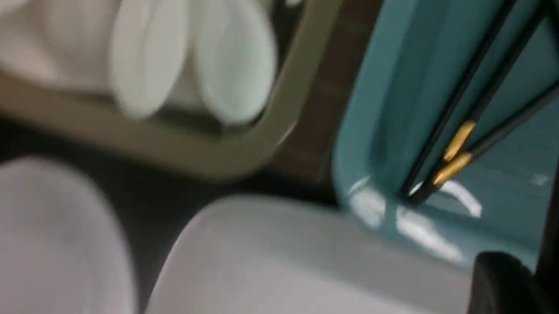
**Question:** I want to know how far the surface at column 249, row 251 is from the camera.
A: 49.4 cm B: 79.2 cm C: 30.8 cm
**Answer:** C: 30.8 cm

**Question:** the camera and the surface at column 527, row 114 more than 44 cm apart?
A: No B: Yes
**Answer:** A: No

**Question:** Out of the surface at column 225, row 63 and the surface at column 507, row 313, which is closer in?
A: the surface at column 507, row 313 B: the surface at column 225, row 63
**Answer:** A: the surface at column 507, row 313

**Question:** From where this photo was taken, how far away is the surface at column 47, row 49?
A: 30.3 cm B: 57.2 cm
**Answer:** A: 30.3 cm

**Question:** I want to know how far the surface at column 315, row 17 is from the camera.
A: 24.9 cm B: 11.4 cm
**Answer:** A: 24.9 cm

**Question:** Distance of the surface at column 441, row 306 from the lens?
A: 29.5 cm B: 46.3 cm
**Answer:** A: 29.5 cm

